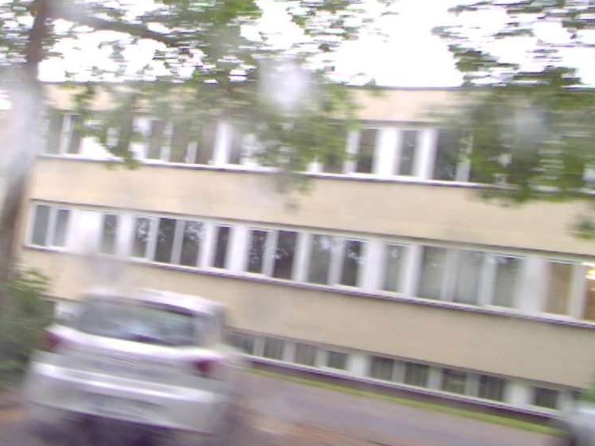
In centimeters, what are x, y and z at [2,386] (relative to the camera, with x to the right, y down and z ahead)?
(-325, 173, 834)

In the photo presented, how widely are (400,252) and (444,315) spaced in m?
1.93

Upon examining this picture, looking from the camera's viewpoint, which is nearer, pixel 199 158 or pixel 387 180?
pixel 387 180

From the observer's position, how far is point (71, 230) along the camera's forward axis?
2353cm

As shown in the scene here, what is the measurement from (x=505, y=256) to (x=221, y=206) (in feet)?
24.6

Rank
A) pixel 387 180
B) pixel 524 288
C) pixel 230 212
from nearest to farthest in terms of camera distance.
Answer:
pixel 524 288 < pixel 387 180 < pixel 230 212

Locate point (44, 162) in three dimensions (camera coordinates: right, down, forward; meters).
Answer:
(-7.94, -1.85, 24.17)

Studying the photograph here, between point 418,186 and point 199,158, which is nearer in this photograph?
point 418,186

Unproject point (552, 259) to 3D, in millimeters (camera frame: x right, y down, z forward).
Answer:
(5681, 815, 18623)

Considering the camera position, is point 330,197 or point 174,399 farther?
point 330,197

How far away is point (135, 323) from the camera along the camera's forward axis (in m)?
6.55

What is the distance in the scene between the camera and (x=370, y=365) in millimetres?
19808

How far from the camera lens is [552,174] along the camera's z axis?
10.9 m

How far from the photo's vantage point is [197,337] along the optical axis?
263 inches

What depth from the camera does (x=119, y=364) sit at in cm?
642

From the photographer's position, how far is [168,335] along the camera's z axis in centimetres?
655

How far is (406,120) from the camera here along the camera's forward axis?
20235mm

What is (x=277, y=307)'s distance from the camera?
20.7m

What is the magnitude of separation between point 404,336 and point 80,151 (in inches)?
443

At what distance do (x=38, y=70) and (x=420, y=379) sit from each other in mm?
12628

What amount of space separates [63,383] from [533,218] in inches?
570

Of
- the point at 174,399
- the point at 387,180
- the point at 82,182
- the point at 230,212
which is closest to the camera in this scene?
the point at 174,399

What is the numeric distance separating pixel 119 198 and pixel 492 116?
1617 cm
